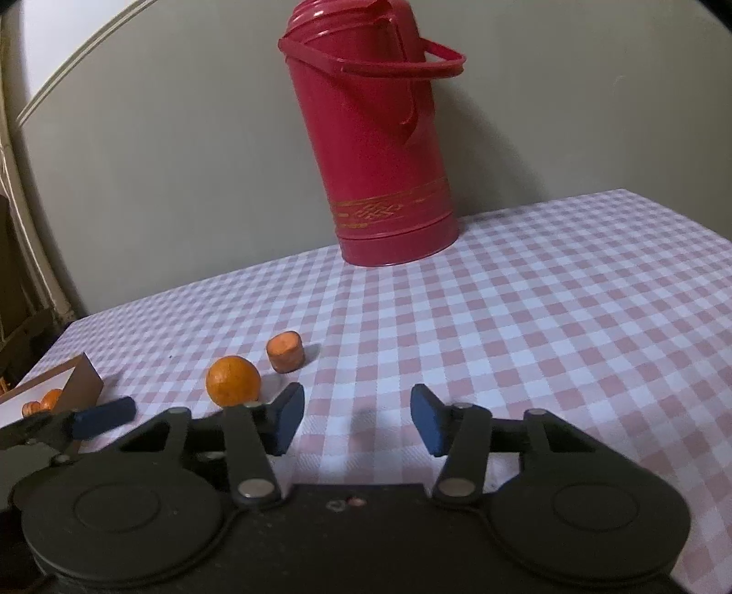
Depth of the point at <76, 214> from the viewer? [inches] About 20.4 inches from the camera.
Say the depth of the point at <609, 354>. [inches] Close to 6.7 inches.
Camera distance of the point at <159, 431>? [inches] Its depth is about 3.1 inches.
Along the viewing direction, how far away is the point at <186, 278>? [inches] Maybe 22.5 inches.
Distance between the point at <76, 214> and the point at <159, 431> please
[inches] ~29.1 inches
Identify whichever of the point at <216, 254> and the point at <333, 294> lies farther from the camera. The point at <216, 254> lies farther out.
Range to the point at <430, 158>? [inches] Somewhere near 13.3 inches.
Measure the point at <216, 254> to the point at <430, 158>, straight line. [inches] Close to 15.2 inches.
